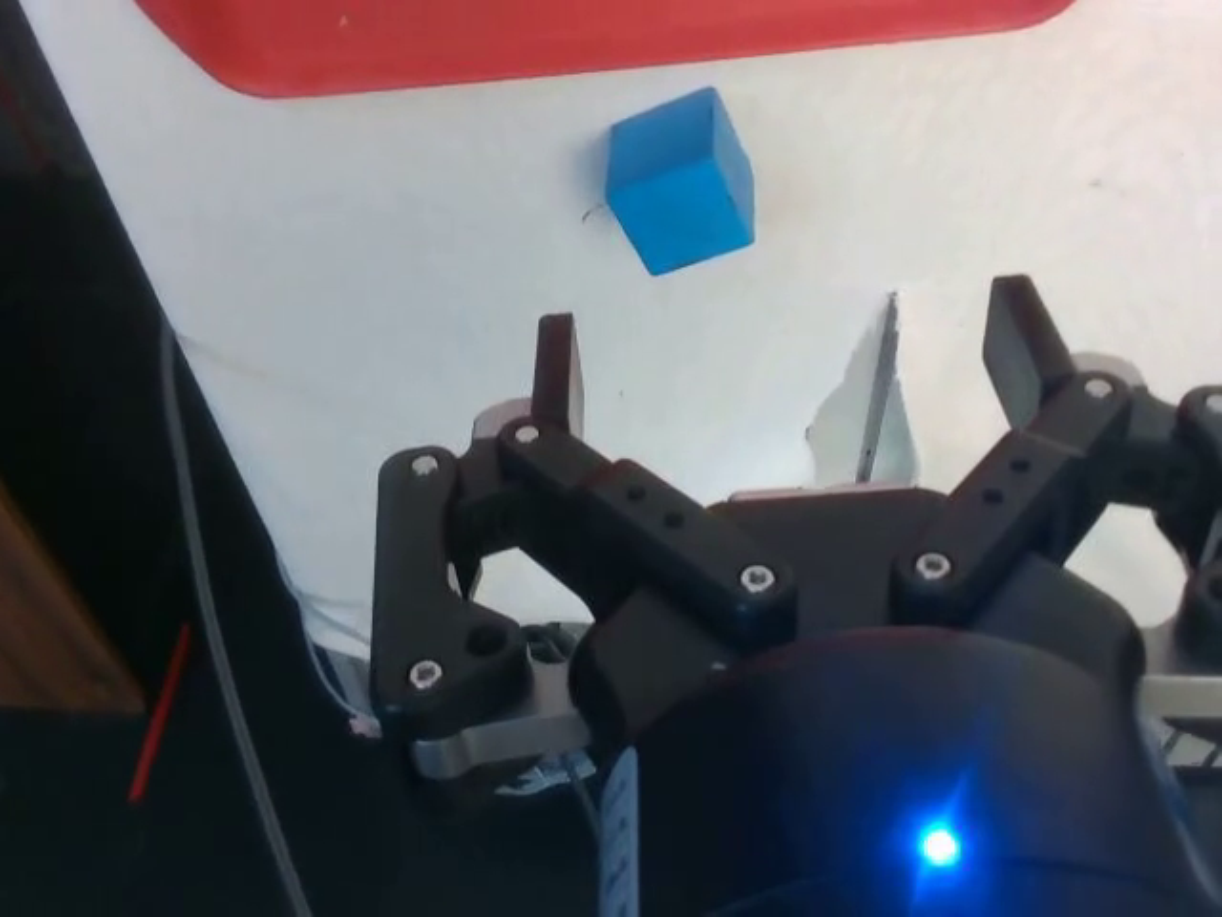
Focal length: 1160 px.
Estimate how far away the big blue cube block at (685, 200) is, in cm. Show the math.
Actual size ≈ 6.9 cm
Edge pixels: (650, 109), (708, 259)
Apparent size = sqrt((708 - 650)^2 + (259 - 109)^2) = 161 px
Depth = focal length * actual size / apparent size = 1160 * 6.9 / 161 = 49.7 cm
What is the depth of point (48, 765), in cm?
105.1
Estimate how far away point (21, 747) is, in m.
1.064
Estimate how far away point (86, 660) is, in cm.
100.9
